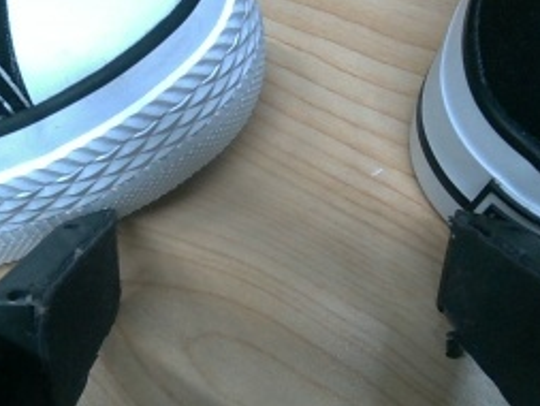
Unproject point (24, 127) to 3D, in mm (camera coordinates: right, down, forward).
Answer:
(-44, -14, 80)

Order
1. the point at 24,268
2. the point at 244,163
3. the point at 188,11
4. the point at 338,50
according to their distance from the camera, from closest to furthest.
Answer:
1. the point at 24,268
2. the point at 188,11
3. the point at 244,163
4. the point at 338,50

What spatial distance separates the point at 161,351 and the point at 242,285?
0.077 feet

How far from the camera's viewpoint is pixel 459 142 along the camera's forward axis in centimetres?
9.9

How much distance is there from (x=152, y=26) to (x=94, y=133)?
0.023 metres

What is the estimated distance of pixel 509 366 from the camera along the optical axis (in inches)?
2.85

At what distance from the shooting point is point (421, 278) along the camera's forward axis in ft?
0.368

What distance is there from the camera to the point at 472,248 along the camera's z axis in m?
0.082

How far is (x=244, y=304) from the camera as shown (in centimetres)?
10.6

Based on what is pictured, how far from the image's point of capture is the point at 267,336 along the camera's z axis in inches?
4.04

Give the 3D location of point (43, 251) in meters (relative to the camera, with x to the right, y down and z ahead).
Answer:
(-0.036, 0.008, 0.070)

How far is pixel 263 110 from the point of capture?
0.442ft

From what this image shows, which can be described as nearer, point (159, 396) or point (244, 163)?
point (159, 396)

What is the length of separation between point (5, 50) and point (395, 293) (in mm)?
96

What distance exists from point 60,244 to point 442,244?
0.289 feet

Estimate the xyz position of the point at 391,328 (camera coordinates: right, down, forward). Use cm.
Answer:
(2.7, 2.8, 10.6)

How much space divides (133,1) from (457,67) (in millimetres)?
66

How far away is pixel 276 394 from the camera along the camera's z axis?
0.097m

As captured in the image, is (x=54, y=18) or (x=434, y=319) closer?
(x=54, y=18)

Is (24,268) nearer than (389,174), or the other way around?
(24,268)

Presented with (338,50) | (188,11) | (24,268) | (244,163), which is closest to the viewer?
(24,268)

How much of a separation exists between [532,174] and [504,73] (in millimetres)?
19

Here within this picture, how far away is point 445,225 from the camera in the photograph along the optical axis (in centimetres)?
12.0
